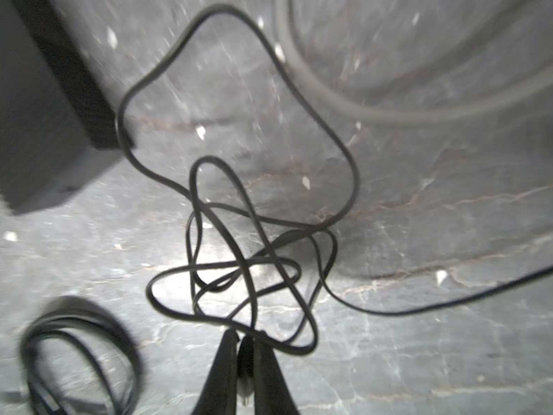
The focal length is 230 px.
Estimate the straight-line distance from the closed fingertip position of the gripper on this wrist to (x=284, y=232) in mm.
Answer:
52

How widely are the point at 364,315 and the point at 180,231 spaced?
0.363 ft

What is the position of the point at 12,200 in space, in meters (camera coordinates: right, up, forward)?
(-0.133, 0.004, 0.101)

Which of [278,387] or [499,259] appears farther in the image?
[499,259]

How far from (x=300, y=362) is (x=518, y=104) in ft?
0.508

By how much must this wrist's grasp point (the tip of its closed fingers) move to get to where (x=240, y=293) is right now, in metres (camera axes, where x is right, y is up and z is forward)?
(-0.009, 0.003, 0.042)

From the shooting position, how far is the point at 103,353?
6.10 inches

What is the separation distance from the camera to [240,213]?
124mm

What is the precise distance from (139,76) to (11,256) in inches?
6.07

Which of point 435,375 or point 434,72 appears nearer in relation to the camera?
point 434,72

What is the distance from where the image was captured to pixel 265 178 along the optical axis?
0.119m

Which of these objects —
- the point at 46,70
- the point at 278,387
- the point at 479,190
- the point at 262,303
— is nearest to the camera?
the point at 278,387

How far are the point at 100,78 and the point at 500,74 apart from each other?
0.181 m

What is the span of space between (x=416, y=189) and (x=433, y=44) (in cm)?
5.5

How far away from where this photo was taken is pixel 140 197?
0.125 metres

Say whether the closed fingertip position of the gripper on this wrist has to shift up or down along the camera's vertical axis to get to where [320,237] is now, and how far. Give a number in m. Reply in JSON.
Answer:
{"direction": "up", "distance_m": 0.036}

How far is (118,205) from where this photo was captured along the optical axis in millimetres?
127

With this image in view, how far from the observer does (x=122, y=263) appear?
5.36 inches

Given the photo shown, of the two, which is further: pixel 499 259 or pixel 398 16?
pixel 499 259

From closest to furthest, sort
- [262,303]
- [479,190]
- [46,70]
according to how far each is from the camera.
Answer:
1. [46,70]
2. [479,190]
3. [262,303]

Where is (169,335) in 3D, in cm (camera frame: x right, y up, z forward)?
(-7.1, -8.0, 14.6)

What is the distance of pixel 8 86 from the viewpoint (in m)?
0.089

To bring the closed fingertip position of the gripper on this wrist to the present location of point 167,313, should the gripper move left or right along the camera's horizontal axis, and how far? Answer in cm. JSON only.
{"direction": "left", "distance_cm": 5.7}

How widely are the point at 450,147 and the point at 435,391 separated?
0.124 metres

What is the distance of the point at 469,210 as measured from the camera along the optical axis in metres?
0.117

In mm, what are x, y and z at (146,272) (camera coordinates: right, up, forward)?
(-82, -38, 137)

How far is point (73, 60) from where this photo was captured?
103 mm
